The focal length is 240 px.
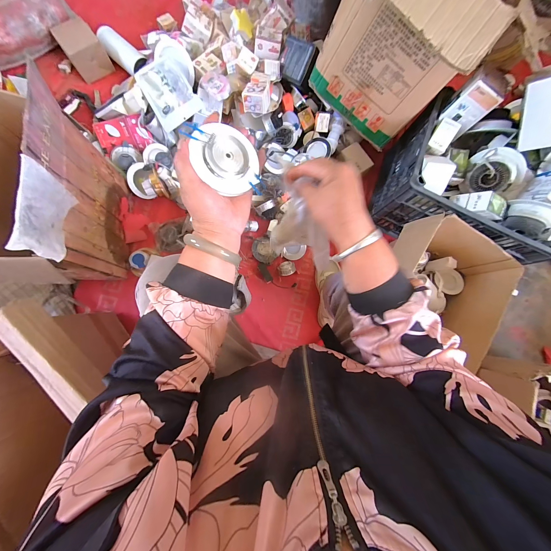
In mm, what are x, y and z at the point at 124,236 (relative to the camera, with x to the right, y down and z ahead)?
(-453, -117, 723)

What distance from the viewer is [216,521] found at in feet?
0.487

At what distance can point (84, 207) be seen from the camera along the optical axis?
0.523 metres

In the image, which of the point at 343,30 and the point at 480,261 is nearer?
the point at 343,30

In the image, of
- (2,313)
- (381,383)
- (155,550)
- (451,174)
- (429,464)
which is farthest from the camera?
(451,174)

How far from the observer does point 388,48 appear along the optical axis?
1.990 ft

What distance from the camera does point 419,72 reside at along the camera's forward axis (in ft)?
2.046

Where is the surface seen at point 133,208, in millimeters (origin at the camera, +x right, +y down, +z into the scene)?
(-477, -227, 811)

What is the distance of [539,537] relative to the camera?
0.403ft

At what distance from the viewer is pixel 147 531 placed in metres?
0.120

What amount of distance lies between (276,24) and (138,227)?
2.685 ft

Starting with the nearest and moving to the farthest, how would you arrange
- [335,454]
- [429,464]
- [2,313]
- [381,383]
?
[429,464], [335,454], [381,383], [2,313]

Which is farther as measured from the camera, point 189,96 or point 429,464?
point 189,96

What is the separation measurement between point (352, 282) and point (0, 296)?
997mm

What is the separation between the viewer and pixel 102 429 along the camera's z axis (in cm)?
20.5

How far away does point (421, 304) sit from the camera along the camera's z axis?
0.274m

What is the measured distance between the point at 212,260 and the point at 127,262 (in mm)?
617

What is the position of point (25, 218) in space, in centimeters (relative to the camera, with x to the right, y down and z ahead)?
(-36.4, -8.3, 35.1)

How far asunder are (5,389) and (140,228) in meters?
0.514

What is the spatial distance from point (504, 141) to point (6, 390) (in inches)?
56.60

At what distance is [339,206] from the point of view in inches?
10.64

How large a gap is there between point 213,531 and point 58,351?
1.321 ft
